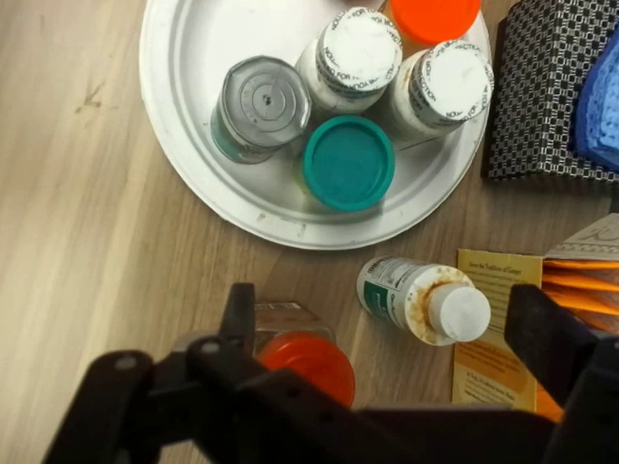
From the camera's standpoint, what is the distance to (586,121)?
26.1 centimetres

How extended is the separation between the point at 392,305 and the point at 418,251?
0.077 metres

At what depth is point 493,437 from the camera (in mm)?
89

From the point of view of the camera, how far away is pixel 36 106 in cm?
26.6

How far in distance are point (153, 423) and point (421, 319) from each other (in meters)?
0.160

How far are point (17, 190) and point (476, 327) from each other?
0.257 m

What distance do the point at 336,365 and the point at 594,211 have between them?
0.261 meters

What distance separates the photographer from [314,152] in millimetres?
249

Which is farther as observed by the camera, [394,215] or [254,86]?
[394,215]

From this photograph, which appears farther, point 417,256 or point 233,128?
point 417,256

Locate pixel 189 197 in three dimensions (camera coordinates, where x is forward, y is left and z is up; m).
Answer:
(0.286, 0.073, 0.021)

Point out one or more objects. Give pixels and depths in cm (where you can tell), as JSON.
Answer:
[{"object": "red-lidded spice bottle", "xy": [308, 367]}, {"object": "plate", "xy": [189, 155], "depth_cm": 26.7}, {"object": "small white-capped bottle", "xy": [414, 299], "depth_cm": 23.9}]

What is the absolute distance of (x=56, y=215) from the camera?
269mm

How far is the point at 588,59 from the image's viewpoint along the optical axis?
0.903 feet

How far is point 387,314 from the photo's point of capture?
0.870 ft

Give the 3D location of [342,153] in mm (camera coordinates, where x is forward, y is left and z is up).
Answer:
(253, -18, 42)

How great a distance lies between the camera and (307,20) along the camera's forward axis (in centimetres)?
29.8

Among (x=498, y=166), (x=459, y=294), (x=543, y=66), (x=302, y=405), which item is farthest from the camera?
(x=498, y=166)
